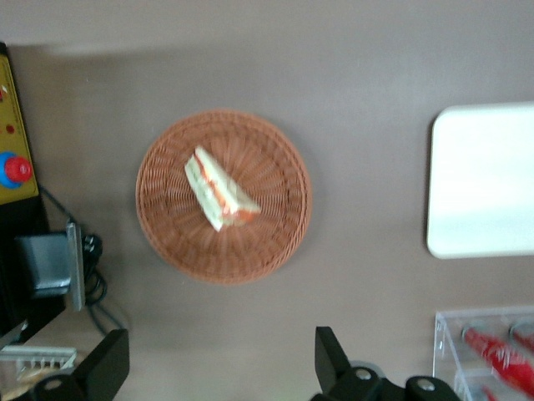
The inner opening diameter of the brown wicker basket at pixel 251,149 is 277 mm.
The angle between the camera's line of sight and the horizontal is 80 degrees.
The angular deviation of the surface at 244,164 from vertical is 88 degrees.
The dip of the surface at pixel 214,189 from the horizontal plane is 40 degrees.
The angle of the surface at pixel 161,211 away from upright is 40 degrees.
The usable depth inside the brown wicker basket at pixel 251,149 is 42 mm.
